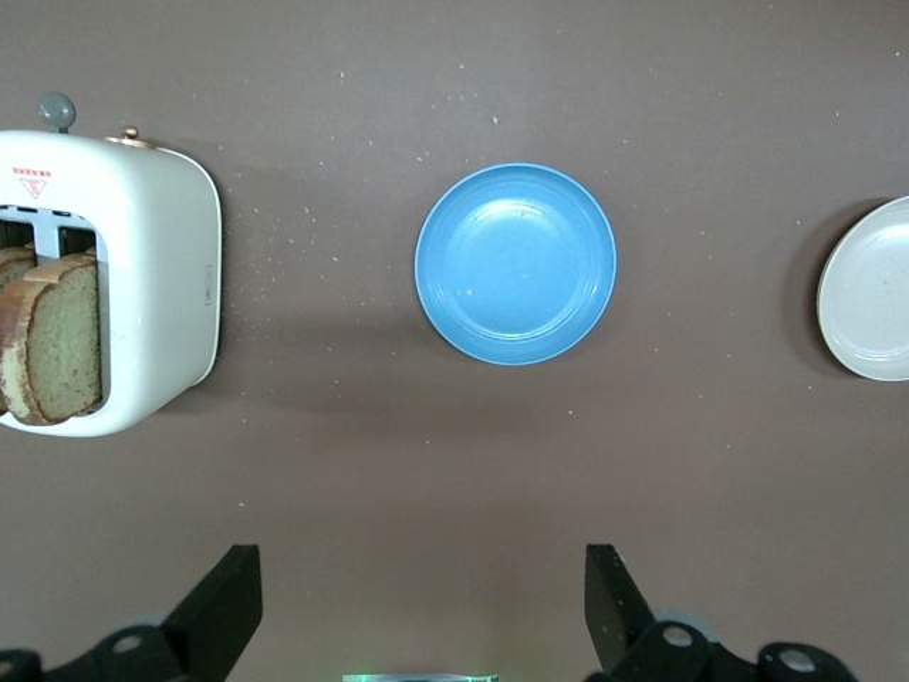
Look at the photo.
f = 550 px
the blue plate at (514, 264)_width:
199 mm.
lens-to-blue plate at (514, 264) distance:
558 mm.
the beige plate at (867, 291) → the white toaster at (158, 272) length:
680 mm.
